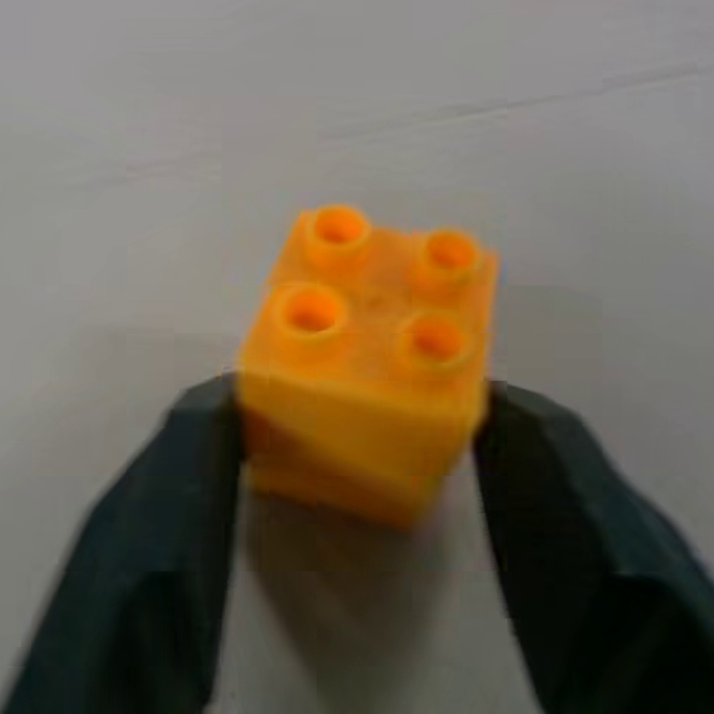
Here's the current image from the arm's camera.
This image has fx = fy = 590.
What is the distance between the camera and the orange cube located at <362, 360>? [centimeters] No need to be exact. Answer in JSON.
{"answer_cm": 8}

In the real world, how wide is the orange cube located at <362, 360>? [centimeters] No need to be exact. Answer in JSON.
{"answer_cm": 3}

